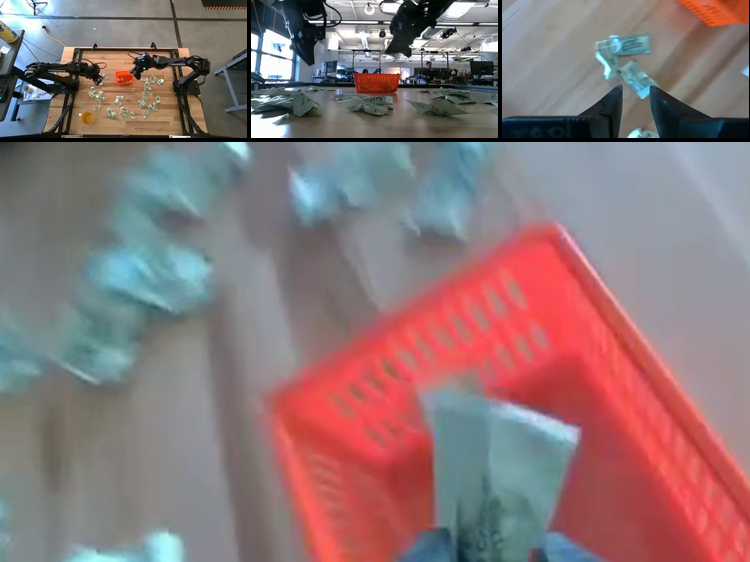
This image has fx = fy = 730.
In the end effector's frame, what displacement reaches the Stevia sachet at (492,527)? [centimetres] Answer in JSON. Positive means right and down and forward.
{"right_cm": -0.2, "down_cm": -0.6, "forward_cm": -0.2}
